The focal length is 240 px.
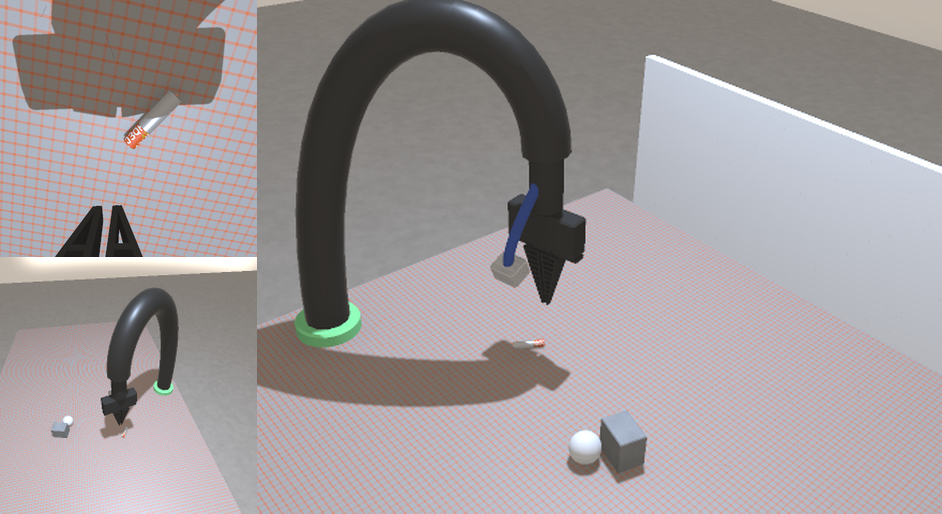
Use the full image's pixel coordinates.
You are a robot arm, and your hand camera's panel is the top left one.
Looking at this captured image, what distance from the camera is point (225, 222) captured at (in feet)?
0.63

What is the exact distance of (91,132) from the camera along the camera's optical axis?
0.545 ft

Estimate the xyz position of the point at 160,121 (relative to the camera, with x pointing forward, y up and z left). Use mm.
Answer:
(154, 4, -20)

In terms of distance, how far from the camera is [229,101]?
15.8cm

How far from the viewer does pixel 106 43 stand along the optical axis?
0.481 feet

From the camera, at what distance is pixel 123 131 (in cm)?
16.6

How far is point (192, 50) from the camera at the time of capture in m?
0.15

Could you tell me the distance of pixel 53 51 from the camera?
0.15m

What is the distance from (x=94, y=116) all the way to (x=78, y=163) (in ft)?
0.12

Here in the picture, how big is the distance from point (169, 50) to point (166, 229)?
0.14 m

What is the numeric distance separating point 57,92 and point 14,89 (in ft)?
0.09

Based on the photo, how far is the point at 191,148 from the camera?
16.9 cm

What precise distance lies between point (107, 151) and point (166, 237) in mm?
91

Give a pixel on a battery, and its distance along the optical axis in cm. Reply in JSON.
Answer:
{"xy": [152, 120], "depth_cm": 15.2}

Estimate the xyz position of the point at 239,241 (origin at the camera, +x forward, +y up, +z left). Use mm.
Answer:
(198, -93, -91)
